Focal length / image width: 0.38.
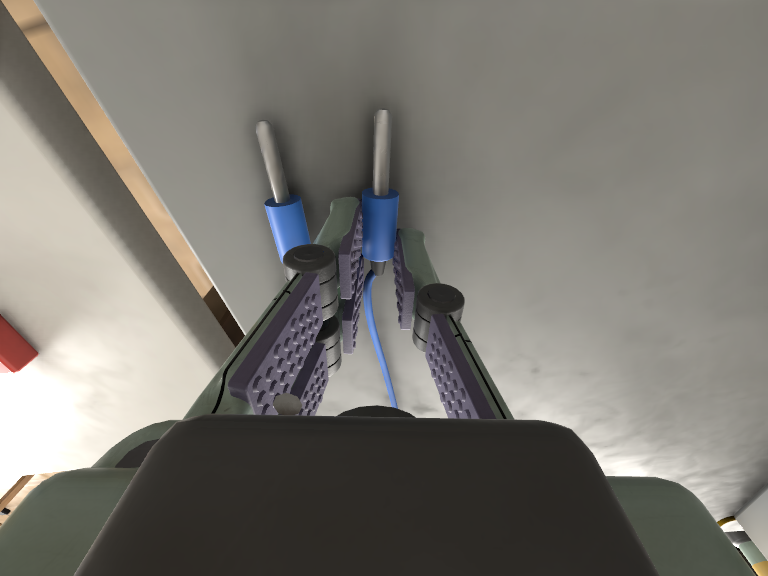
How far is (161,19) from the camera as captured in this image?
10.5cm

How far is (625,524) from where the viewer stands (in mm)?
18

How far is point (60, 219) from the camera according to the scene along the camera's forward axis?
0.477ft

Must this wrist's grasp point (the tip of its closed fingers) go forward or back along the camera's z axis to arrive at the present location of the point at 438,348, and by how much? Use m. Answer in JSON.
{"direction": "back", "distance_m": 0.044}

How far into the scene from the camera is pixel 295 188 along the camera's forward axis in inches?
5.39

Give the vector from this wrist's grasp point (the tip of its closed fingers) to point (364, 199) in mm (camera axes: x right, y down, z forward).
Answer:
(-5, -25, -7)

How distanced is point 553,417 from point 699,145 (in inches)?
7.27

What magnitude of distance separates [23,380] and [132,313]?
0.376 feet

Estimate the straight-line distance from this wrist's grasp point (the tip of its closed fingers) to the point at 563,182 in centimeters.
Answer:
8.6

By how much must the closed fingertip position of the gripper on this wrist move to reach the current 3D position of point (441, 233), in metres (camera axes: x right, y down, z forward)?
(0.029, -0.016, 0.016)

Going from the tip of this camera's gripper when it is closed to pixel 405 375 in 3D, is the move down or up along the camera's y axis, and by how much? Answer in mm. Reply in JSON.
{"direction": "down", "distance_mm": 67}

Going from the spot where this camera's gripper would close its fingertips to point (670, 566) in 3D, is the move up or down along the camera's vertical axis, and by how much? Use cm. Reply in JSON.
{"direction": "down", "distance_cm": 3.9}

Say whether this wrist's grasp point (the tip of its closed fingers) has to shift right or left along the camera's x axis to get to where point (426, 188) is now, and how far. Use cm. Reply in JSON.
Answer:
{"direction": "right", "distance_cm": 2.1}

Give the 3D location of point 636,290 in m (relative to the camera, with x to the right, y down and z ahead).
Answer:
(0.133, 0.001, 0.167)

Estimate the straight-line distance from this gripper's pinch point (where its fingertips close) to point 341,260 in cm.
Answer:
3.8

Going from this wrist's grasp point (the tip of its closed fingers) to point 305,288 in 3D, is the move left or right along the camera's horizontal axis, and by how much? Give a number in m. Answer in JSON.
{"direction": "left", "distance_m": 0.017}

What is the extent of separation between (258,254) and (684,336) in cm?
24.3

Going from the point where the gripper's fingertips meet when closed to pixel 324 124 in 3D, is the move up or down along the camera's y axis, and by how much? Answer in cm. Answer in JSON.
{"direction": "up", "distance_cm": 5.3}

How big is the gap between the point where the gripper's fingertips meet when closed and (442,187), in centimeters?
4.4

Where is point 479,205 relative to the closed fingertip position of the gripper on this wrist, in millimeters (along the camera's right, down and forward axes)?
(45, -27, 8)
